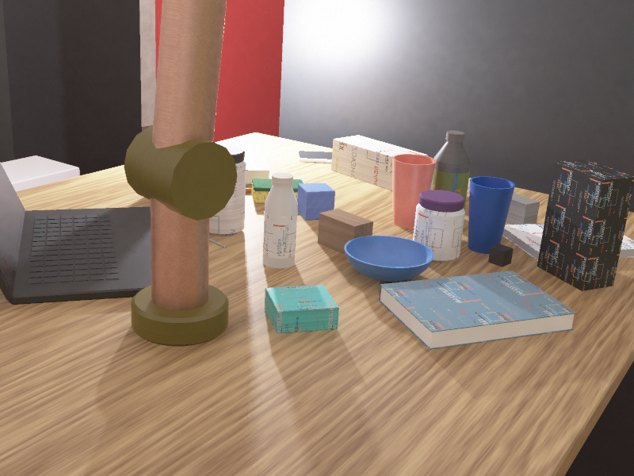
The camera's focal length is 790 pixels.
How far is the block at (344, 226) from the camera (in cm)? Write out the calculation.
Physical span ≈ 6.0 cm
Edges: (336, 250), (350, 213)
Apparent span = √((350 − 336)² + (250 − 213)²) = 40 px
Depth = focal length × physical span ÷ apparent span = 790 × 6.0 ÷ 40 = 118.5 cm
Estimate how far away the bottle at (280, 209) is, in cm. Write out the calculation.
Physical span ≈ 13.4 cm
Edges: (278, 267), (282, 173)
Apparent span = √((282 − 278)² + (267 − 173)²) = 94 px
Depth = focal length × physical span ÷ apparent span = 790 × 13.4 ÷ 94 = 112.6 cm
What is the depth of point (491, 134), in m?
1.719
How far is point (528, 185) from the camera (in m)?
1.703
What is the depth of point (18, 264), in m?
1.051
